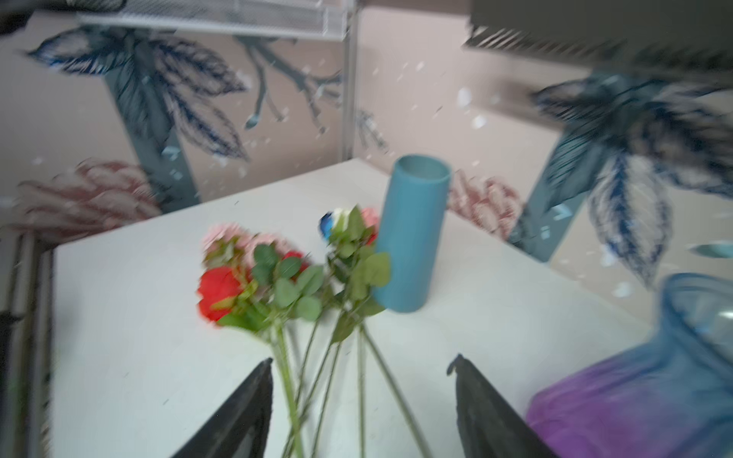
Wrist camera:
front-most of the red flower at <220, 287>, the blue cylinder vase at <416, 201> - The blue cylinder vase.
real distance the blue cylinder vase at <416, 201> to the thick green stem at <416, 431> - 0.243 m.
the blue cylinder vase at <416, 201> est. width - 0.078 m.
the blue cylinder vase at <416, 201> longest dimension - 0.217 m.
